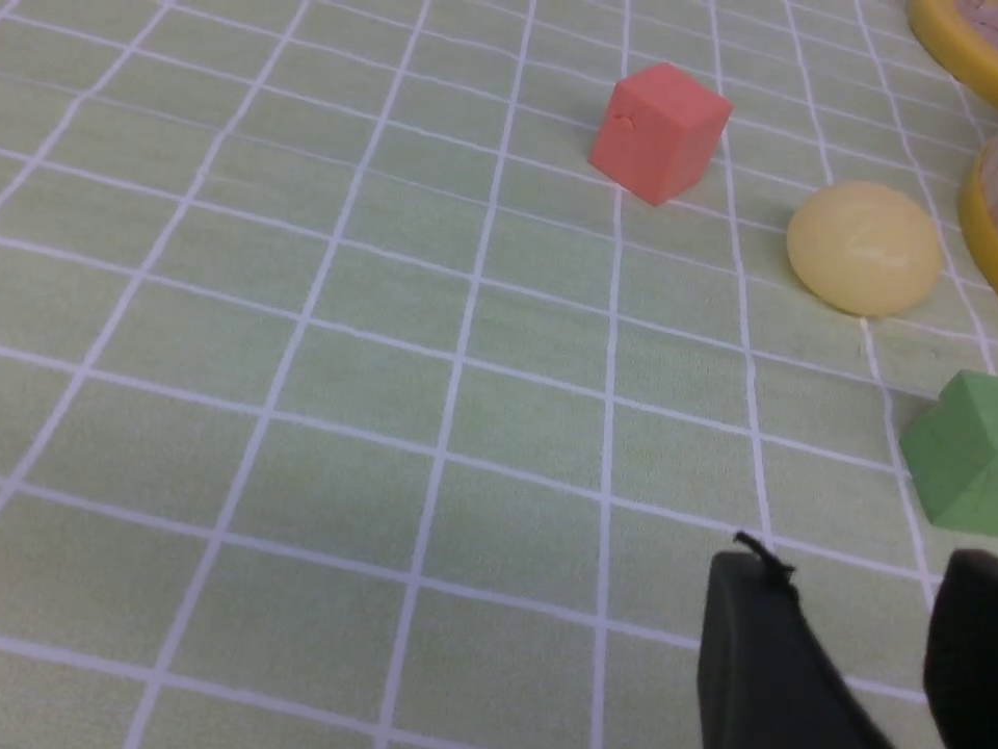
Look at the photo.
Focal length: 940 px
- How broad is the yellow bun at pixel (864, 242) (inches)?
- Approx. 2.1 in
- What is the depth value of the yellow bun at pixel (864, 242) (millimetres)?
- Approx. 330 mm
